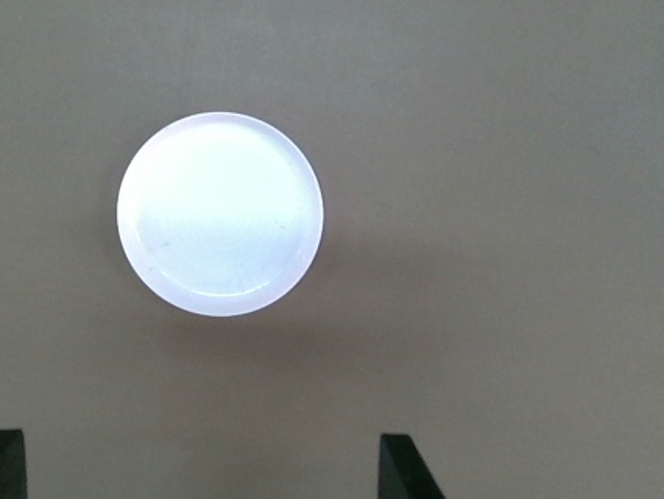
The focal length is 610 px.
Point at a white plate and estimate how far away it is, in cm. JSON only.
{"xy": [220, 201], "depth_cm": 54.7}
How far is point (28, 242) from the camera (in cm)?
56.5
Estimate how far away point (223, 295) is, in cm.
56.0
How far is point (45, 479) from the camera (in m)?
0.607
